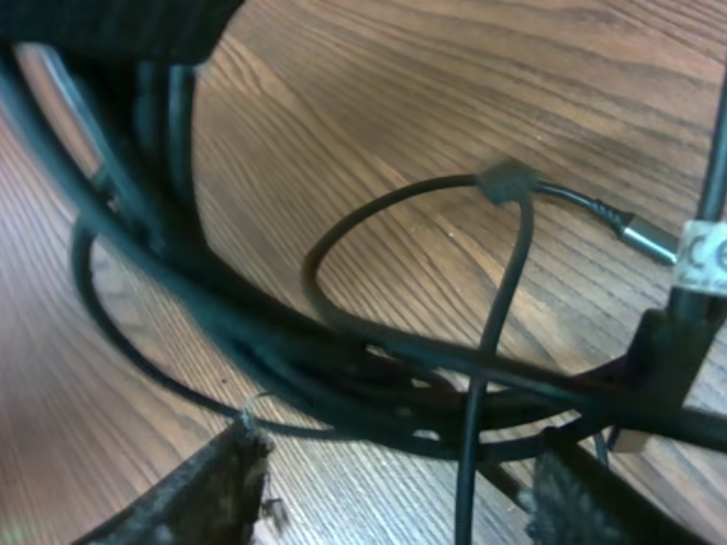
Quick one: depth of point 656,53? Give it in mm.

199 millimetres.

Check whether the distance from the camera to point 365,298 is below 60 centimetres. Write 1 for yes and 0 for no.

1

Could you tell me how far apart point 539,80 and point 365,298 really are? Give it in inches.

5.2 inches.

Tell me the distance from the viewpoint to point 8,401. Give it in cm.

34.5 centimetres.

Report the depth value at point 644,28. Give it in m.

0.204 metres.

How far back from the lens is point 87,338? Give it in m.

0.325 metres.

